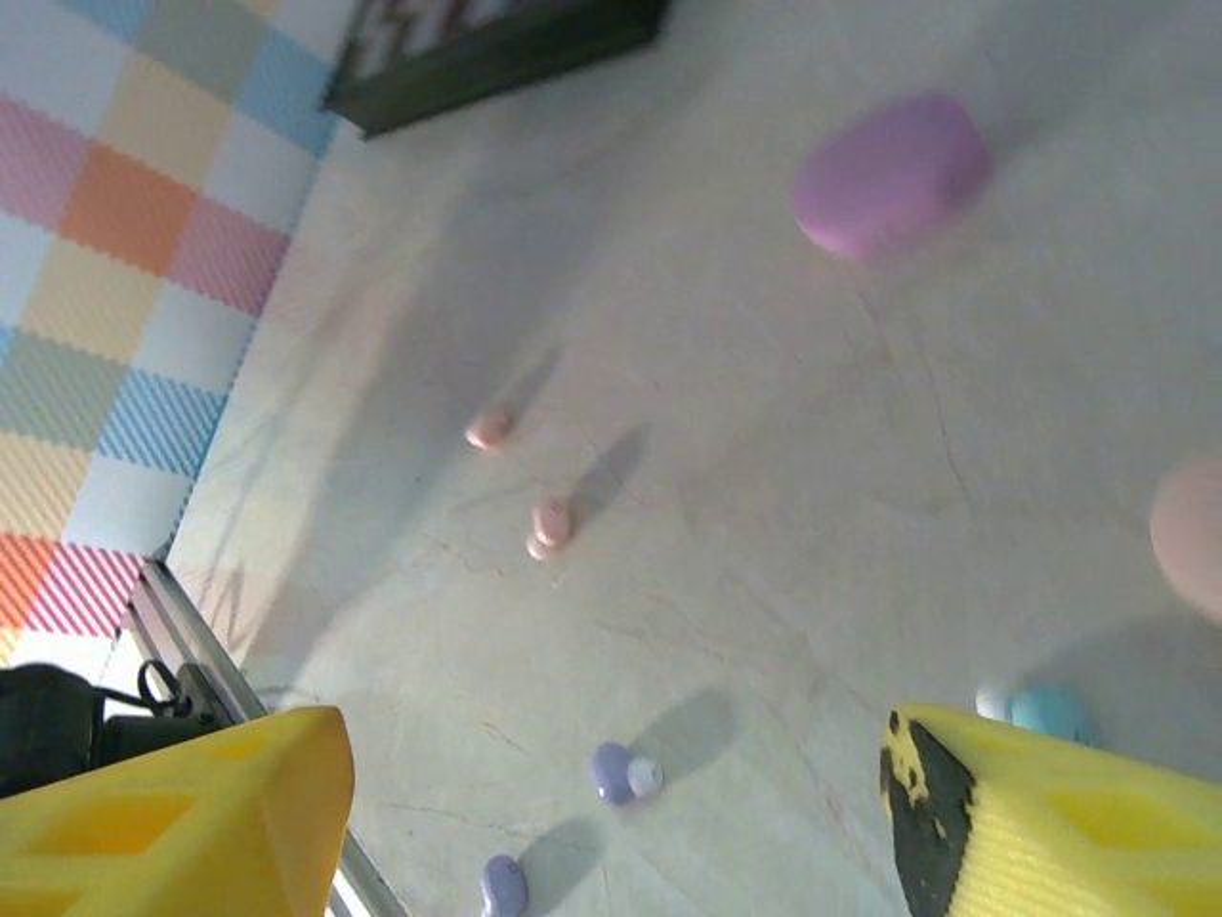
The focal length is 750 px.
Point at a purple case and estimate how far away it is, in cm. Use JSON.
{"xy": [892, 180], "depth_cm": 23.4}
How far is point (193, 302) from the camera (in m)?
0.717
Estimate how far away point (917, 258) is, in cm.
24.9
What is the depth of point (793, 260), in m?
0.285
